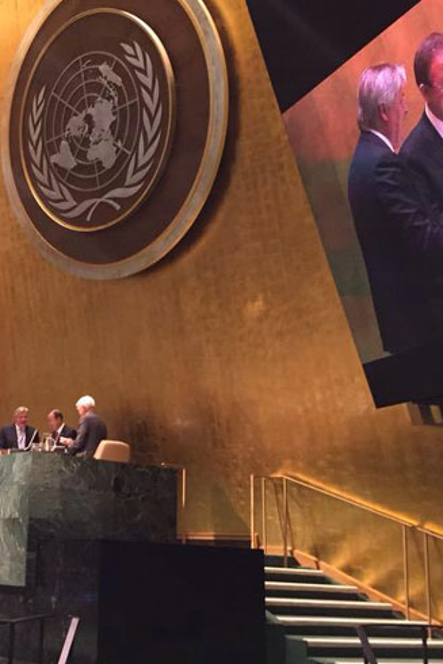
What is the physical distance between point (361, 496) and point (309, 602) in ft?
4.69

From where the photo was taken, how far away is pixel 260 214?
10.8 m

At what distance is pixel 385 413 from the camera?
384 inches

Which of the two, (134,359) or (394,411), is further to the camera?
(134,359)

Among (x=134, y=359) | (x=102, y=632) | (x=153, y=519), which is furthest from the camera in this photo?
(x=134, y=359)

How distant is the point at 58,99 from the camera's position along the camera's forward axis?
12.7m

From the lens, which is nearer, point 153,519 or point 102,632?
point 102,632

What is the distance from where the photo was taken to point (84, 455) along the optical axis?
9227 mm

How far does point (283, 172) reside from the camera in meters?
10.7

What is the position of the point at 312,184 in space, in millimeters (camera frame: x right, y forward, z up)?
(807, 9313, 1307)

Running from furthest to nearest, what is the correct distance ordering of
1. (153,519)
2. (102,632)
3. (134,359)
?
(134,359), (153,519), (102,632)

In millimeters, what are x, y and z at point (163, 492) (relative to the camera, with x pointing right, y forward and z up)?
(-504, 9101, -1390)

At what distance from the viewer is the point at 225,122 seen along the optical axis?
1100 centimetres

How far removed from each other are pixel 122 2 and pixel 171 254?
303 centimetres

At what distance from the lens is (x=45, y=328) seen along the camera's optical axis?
42.1ft

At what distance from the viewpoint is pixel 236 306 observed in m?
11.0

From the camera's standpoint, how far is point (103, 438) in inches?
370

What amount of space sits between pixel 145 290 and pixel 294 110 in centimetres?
333

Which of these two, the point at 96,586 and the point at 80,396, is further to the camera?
the point at 80,396

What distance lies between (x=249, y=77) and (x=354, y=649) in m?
5.86

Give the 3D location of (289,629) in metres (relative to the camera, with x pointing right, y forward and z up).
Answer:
(0.53, 8.25, -2.33)

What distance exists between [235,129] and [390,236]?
3026mm

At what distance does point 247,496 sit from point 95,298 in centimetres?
309
